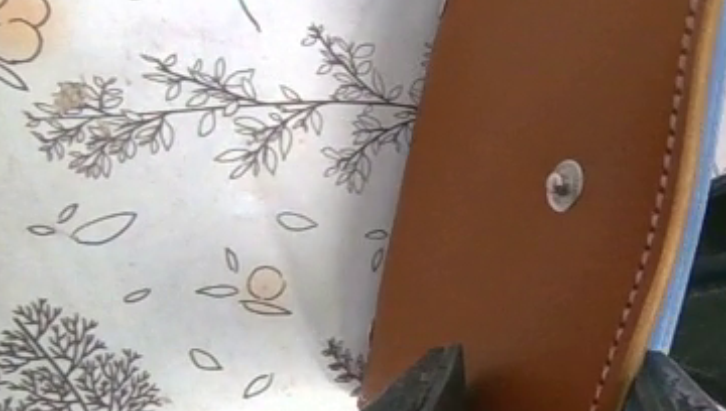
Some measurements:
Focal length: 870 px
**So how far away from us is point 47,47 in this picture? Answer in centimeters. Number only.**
17.2

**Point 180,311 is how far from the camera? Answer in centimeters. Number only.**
18.1

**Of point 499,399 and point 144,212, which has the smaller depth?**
point 499,399

